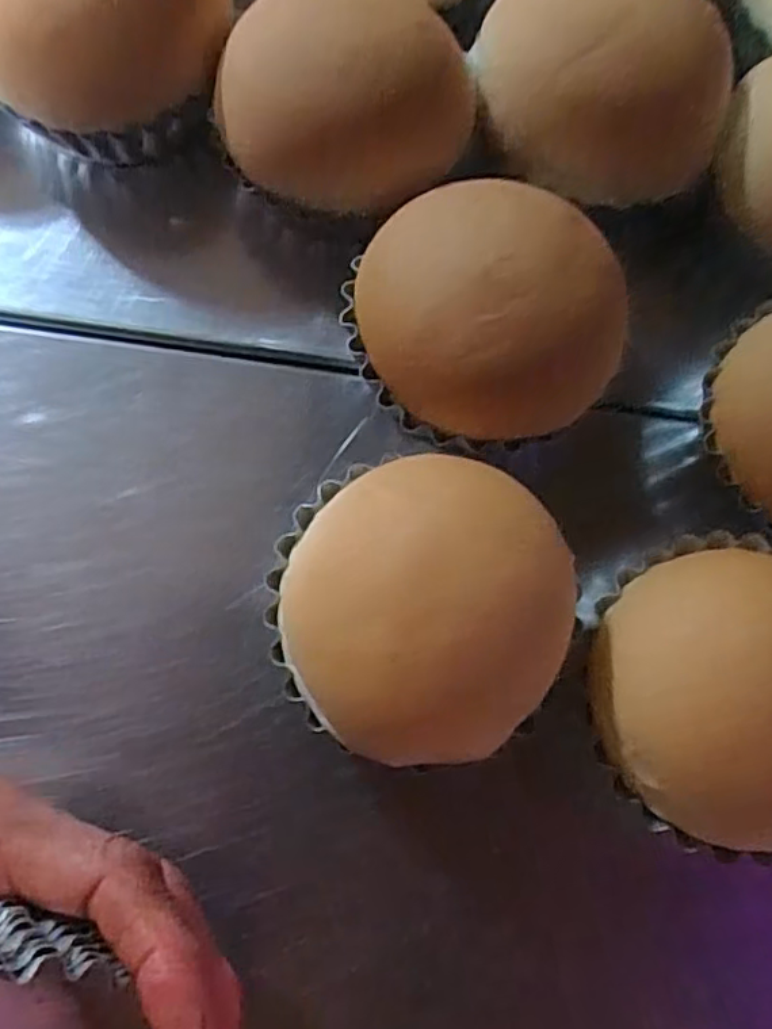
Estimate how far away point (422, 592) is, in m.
0.20
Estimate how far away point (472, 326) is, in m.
0.23
